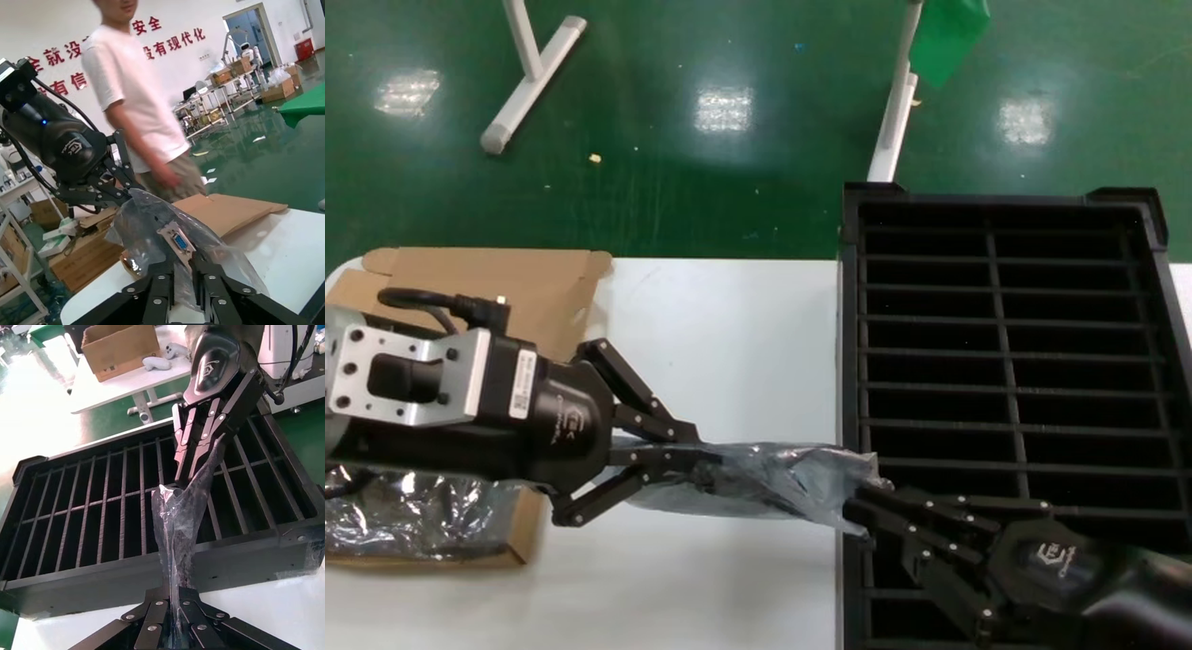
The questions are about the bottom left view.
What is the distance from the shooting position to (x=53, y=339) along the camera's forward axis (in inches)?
116.91

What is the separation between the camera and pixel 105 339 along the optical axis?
109.3cm

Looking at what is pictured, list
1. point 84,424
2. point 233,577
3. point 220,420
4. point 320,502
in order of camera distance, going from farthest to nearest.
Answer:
point 84,424
point 233,577
point 320,502
point 220,420

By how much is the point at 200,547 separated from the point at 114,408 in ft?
8.165

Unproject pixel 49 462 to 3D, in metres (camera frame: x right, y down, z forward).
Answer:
(-0.276, -0.060, 0.637)

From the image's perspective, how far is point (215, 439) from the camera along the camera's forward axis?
0.285 meters

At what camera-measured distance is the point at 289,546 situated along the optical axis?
0.372 metres

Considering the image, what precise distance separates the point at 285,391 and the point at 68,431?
1.936 meters

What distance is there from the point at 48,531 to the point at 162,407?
6.378ft

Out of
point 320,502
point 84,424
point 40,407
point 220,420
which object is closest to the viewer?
point 220,420

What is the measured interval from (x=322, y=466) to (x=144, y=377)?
3.520 feet

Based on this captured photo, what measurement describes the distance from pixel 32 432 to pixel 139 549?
279.8cm

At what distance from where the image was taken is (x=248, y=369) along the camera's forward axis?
0.293m

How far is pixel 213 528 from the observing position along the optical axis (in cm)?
41.1

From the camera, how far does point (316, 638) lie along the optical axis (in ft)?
1.299

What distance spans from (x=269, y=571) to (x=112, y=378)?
3.574 ft

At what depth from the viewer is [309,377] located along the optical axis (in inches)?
61.59

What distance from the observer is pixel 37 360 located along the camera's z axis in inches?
175.78

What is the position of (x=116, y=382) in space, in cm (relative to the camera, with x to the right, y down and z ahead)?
(-20.4, -46.6, 117.1)

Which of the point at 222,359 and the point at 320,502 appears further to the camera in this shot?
the point at 320,502

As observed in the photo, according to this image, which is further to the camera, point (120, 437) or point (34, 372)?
point (34, 372)

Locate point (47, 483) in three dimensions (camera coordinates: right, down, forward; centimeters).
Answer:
(-26.9, -0.9, 60.9)
